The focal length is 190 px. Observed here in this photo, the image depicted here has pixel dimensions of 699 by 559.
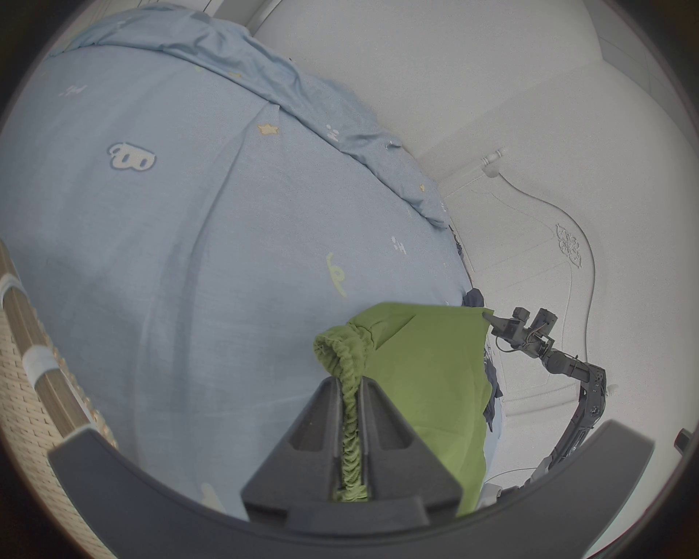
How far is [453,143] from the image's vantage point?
117.0 cm

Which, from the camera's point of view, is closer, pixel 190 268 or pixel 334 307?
pixel 190 268

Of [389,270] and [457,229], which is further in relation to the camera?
[457,229]

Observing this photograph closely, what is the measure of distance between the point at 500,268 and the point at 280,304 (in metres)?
1.04

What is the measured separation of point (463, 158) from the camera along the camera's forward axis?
1083mm

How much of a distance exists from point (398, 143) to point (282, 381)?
2.435 ft

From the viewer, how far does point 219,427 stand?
0.268 ft

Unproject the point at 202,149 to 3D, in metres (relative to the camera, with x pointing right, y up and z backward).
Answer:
(-0.146, 0.131, -0.136)

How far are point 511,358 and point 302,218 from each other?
3.351 feet

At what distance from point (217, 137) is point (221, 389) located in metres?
0.24

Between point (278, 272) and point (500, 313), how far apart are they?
1.01m

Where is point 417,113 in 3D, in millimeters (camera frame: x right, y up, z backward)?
(508, 1230, -1061)

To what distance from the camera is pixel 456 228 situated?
1.02 metres

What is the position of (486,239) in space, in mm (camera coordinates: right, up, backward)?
(741, 218, -872)

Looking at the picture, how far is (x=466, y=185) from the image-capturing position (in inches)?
39.26

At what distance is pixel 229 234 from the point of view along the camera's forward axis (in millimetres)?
136

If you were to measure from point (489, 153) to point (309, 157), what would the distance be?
1.34 meters

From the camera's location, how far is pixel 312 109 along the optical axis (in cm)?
30.1

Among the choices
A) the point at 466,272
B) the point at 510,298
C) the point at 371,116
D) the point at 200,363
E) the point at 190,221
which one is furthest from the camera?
the point at 466,272

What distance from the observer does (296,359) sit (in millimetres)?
138

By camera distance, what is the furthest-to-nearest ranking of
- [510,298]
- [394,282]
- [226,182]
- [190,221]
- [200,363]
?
[510,298]
[394,282]
[226,182]
[190,221]
[200,363]

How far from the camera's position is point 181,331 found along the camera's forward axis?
9.0 centimetres

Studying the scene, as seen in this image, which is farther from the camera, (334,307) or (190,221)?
(334,307)
